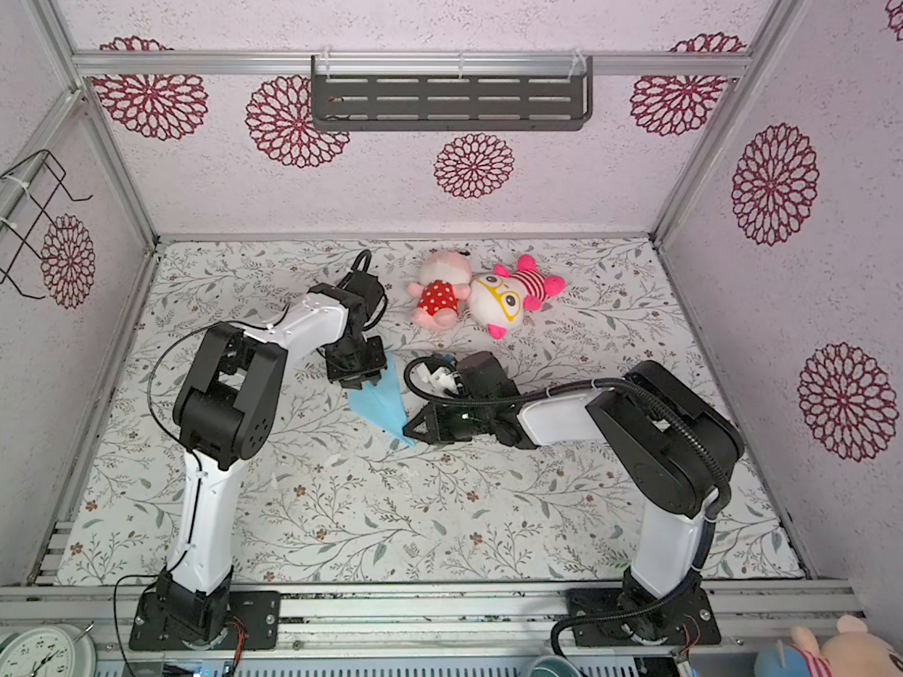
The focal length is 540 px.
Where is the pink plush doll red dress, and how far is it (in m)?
(444, 276), 1.082 m
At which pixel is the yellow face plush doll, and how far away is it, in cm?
(498, 298), 102.5 cm
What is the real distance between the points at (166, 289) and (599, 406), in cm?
91.9
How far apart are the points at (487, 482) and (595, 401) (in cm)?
38.7
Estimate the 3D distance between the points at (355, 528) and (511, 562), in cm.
24.1
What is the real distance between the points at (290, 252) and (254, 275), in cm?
9.6
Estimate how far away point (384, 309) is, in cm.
90.6
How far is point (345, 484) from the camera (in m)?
0.881
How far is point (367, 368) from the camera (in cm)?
90.5
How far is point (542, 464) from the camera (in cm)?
90.4
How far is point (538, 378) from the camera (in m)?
1.012
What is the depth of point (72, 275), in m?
0.988
